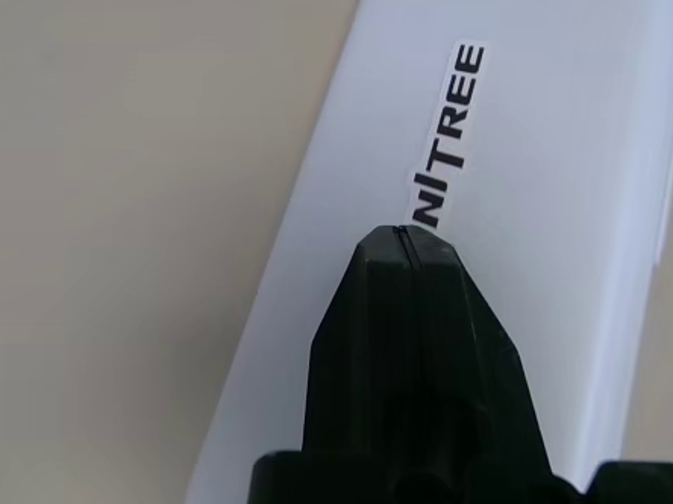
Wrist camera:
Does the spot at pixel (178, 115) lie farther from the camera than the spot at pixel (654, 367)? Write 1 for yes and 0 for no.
1
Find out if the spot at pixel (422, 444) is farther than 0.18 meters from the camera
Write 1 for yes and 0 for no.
0
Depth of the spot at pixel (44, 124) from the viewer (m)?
0.195 meters.
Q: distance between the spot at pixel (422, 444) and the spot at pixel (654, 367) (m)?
0.105 meters.
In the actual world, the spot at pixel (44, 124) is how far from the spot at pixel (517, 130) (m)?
0.149 meters.
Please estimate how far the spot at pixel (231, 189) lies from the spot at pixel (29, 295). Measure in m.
0.067 meters.
